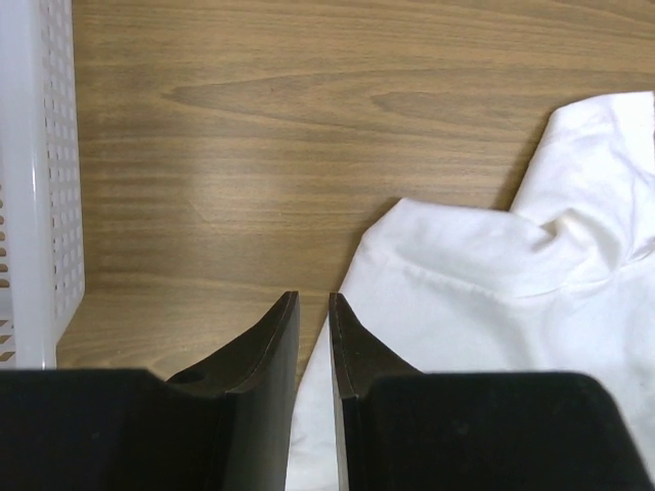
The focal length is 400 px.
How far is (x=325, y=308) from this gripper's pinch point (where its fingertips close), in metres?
0.11

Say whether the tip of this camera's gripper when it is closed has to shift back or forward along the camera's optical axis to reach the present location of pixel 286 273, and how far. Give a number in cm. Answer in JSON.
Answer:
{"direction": "forward", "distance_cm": 10.6}

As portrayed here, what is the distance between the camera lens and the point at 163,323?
0.25 m

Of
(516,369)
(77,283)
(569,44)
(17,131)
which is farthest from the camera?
(516,369)

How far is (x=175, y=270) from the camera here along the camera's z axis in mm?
249

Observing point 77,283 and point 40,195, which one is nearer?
point 40,195

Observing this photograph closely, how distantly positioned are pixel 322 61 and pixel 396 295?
15.1 centimetres

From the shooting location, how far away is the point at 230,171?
24.2 centimetres

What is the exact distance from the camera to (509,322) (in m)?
0.27

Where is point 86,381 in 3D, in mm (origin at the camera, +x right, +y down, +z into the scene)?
(-21, 11, 34)

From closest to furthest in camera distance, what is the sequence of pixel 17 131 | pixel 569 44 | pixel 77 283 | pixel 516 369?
1. pixel 17 131
2. pixel 77 283
3. pixel 569 44
4. pixel 516 369

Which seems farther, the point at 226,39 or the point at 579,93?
the point at 579,93

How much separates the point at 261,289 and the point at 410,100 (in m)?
0.15

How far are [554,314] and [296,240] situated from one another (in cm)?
18.1

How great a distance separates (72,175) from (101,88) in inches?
2.15

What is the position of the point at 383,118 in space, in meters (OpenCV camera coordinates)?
(0.032, -0.081, 0.244)

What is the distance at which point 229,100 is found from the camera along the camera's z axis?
235mm

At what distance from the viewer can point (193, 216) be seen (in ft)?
0.80

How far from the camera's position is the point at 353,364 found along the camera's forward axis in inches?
3.20

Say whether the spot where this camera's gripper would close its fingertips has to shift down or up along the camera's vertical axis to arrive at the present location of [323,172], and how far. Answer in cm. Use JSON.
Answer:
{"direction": "up", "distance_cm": 6.7}

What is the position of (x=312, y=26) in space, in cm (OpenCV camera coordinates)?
(-1.0, -13.1, 23.1)

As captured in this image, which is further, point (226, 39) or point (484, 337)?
point (484, 337)

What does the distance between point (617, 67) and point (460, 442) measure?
308 millimetres

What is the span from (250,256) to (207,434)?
204 mm

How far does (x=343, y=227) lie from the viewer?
25.3 cm

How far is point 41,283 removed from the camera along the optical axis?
139 millimetres

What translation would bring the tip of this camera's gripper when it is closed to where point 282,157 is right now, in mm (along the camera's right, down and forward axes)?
(-22, -75, 94)
